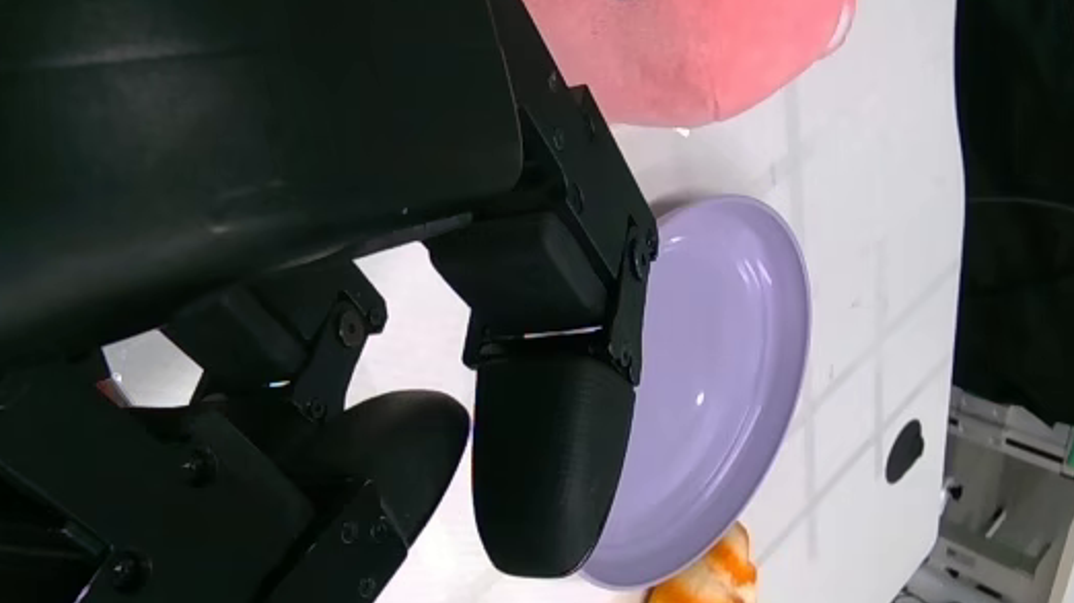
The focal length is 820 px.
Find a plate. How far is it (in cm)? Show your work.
Location: (727, 317)
Endpoints: (670, 575), (752, 201)
Size in pixels = sqrt((752 - 670)**2 + (575 - 201)**2) = 383 px
Actual size ~ 20.3 cm
Distance from the camera = focal length * actual size / size in pixels = 820 * 20.3 / 383 = 43.5 cm
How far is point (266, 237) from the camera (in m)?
0.069
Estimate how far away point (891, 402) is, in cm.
64.2
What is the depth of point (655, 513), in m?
0.453
